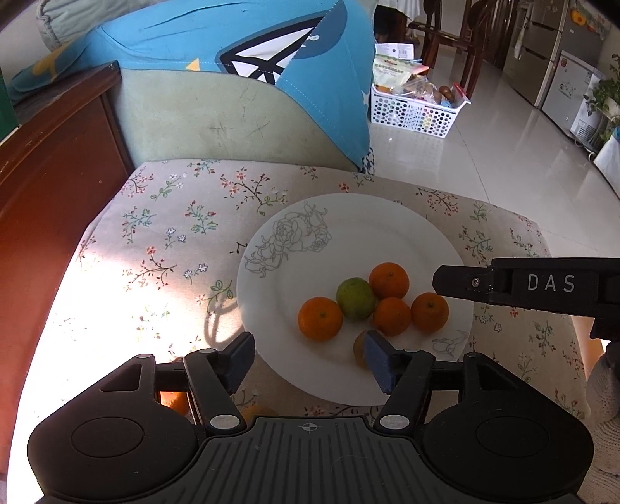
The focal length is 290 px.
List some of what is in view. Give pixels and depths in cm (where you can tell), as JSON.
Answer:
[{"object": "greenish fruit", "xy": [359, 347]}, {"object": "blue cover", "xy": [240, 58], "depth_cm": 23.2}, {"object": "green citrus", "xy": [355, 299], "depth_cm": 21.3}, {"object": "white plate", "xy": [349, 233], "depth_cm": 27.9}, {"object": "dark wooden cabinet", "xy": [50, 175]}]

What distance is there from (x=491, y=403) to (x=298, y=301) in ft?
0.617

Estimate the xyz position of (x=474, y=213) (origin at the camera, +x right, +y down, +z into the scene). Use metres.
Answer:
(0.201, -0.067, 0.313)

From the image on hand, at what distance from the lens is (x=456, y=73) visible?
6.545ft

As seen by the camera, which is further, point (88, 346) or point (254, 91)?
point (254, 91)

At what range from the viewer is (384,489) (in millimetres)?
41

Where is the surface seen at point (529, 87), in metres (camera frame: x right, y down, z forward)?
(2.141, -1.774, 1.808)

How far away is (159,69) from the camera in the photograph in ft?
0.787

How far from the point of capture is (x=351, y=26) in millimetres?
202

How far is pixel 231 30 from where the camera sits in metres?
0.206

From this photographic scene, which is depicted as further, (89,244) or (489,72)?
(489,72)

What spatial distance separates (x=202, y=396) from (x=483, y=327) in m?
0.252

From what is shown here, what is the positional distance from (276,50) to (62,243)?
12.14 inches

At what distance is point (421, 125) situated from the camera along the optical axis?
3.473 feet

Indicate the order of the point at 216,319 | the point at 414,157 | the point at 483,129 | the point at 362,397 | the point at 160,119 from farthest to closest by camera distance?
1. the point at 483,129
2. the point at 414,157
3. the point at 160,119
4. the point at 216,319
5. the point at 362,397

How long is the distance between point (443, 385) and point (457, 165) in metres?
1.122

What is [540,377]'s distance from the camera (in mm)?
201

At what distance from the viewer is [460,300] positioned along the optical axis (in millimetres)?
232
